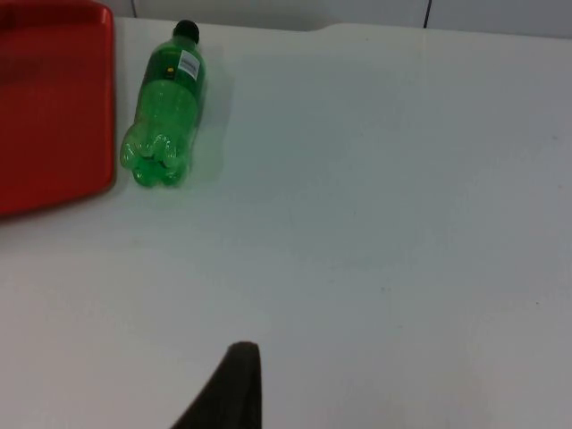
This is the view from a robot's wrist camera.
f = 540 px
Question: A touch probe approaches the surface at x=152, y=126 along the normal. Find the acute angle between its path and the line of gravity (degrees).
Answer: 3°

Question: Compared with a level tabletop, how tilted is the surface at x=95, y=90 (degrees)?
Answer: 0°

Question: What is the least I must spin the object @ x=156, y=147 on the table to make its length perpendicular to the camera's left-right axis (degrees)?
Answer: 5°

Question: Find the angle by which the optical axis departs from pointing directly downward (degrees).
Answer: 41°

